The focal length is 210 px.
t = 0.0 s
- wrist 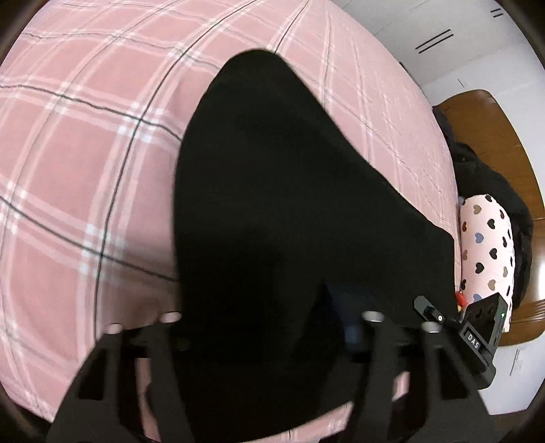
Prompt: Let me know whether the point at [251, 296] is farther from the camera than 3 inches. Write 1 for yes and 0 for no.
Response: 1

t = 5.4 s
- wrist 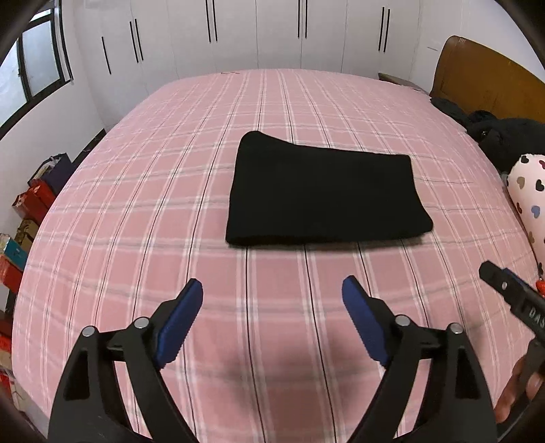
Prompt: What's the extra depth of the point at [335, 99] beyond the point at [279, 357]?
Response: 18.4 inches.

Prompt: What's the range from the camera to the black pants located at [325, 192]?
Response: 11.5 inches.

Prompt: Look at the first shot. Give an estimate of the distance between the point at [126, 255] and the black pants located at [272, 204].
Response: 4.3 inches.

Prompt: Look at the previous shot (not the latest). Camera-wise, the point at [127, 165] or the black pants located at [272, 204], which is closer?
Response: The point at [127, 165].

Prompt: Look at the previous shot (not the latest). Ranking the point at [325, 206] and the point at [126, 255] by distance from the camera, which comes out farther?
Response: The point at [325, 206].

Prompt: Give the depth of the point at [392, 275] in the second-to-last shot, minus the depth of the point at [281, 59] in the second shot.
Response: -45.5 inches.

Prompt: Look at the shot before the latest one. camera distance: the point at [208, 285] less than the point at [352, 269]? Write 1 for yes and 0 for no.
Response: 1

